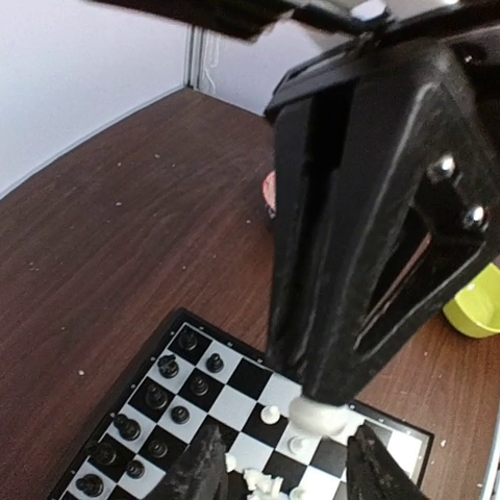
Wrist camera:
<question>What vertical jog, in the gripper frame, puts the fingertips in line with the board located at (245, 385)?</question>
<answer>down: 137 millimeters</answer>
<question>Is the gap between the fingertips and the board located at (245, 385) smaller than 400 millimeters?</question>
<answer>yes</answer>
